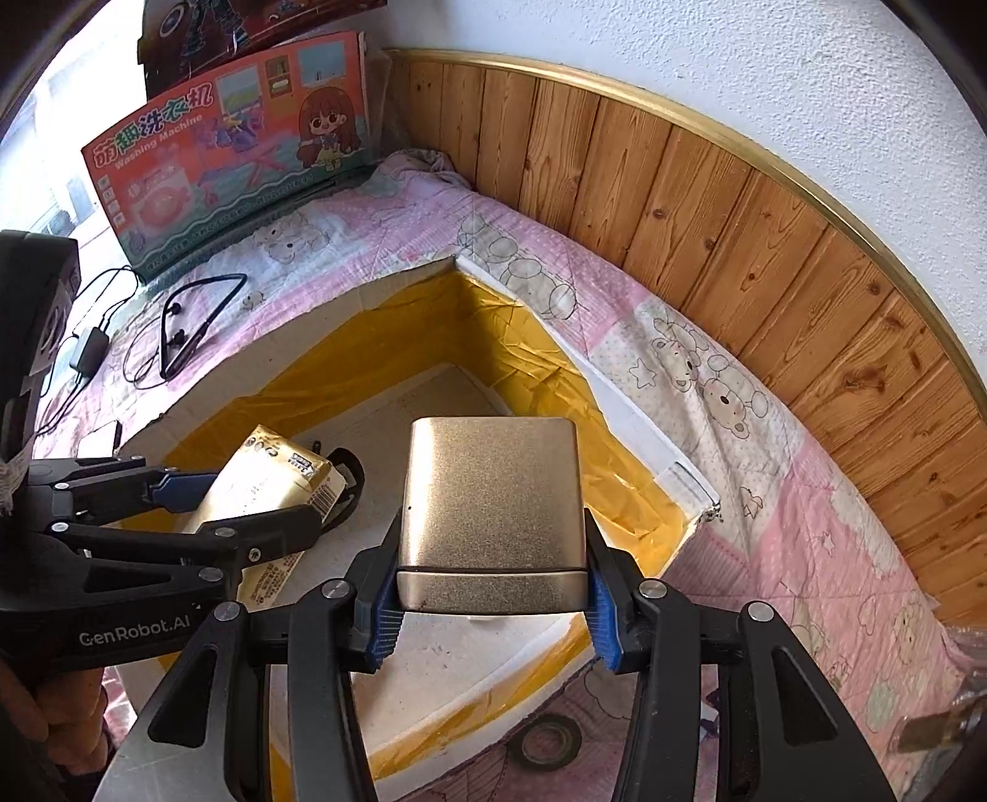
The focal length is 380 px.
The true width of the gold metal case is four centimetres.
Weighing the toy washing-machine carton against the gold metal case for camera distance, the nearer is the gold metal case.
